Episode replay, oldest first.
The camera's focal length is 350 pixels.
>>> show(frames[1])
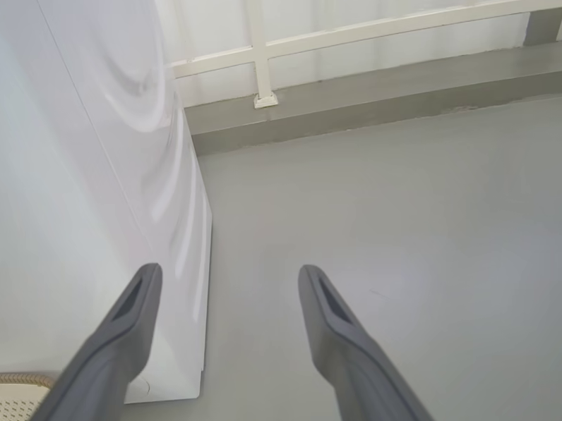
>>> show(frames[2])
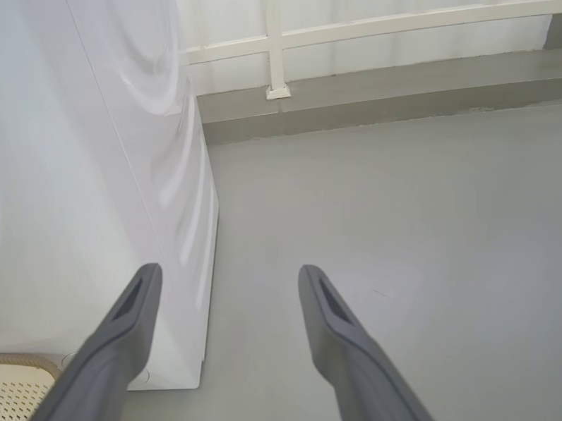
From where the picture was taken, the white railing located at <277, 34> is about 84.9 centimeters away.
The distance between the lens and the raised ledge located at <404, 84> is 95.2 centimeters.
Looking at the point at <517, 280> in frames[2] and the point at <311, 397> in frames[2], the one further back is the point at <517, 280> in frames[2].
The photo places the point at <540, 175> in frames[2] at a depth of 73.2 centimeters.
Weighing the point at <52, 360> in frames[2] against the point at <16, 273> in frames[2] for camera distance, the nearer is the point at <16, 273> in frames[2].
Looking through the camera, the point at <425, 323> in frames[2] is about 51.1 centimeters away.
